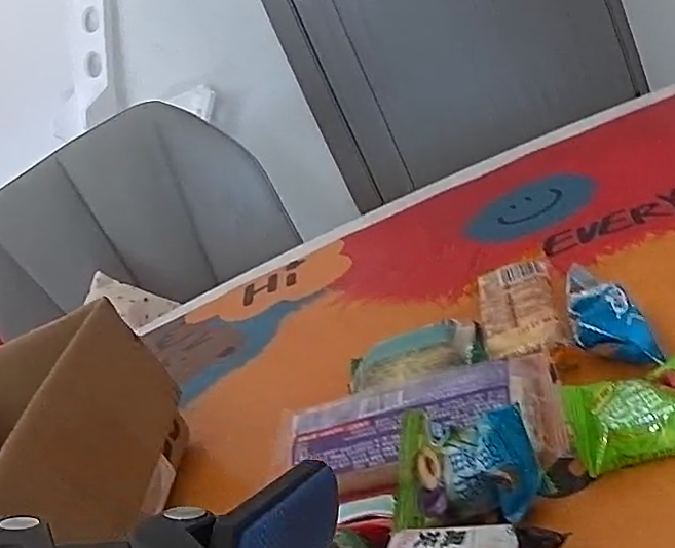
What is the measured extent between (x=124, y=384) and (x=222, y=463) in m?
0.071

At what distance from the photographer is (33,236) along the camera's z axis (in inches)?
41.00

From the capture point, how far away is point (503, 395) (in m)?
0.301

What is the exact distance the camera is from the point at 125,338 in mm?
407

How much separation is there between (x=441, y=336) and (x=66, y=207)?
84.7cm

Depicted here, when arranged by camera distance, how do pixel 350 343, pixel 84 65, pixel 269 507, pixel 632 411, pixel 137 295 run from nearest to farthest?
pixel 269 507 → pixel 632 411 → pixel 350 343 → pixel 137 295 → pixel 84 65

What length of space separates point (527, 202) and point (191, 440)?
277mm

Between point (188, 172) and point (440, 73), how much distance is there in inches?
42.22

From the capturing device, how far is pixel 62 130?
198.2 centimetres

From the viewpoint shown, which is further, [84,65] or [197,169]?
[84,65]

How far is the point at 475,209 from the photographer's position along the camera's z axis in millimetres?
556

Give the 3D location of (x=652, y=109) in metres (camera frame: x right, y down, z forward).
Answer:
(0.251, -0.137, 0.576)

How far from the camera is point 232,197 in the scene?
108.3 cm

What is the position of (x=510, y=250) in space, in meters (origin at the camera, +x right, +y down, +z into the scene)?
(0.107, -0.015, 0.471)

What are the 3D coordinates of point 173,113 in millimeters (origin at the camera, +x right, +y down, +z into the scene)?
(-250, -232, 1103)

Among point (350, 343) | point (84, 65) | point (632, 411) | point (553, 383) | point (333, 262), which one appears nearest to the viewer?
point (632, 411)

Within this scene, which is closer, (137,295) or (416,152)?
(137,295)

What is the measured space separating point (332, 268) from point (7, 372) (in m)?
0.257

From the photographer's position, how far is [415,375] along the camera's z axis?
1.181 ft

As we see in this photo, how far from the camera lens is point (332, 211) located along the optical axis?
2.117 metres

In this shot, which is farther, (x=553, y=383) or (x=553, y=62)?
(x=553, y=62)

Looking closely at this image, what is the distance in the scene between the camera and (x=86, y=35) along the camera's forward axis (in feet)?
6.187

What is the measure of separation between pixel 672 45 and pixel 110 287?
137.0cm
